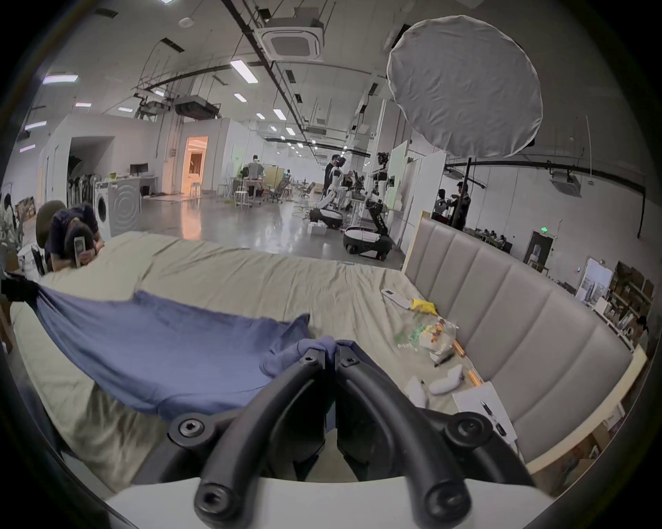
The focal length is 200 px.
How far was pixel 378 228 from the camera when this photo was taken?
279.5cm

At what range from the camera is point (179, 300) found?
513 mm

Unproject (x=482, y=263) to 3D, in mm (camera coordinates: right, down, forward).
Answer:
(508, -5, 528)

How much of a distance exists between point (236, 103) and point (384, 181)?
6819 mm

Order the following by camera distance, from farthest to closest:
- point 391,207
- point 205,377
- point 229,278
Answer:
point 391,207 → point 229,278 → point 205,377

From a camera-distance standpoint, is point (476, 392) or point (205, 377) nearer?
point (205, 377)

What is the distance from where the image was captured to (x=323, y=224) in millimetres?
3605

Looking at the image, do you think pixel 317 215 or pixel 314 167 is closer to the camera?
pixel 317 215

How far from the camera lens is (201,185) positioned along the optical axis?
577.5 cm

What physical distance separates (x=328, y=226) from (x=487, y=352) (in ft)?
12.263

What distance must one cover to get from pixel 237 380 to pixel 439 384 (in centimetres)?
49.0

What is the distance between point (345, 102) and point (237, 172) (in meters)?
4.783

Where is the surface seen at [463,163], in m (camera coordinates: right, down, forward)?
(5.975, -4.596, 6.764)

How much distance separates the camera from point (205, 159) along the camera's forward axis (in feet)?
17.886

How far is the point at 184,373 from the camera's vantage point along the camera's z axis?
308mm

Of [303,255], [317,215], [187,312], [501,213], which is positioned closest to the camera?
[187,312]

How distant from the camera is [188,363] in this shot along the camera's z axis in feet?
1.102

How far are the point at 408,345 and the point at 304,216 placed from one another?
15.458 feet

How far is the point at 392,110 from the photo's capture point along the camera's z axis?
4.557 m

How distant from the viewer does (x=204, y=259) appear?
80.8 cm

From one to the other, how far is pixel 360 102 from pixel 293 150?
296.7cm

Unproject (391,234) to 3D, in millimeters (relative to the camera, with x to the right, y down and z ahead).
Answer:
(1268, -635, 3957)

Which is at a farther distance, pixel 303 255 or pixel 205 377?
pixel 303 255
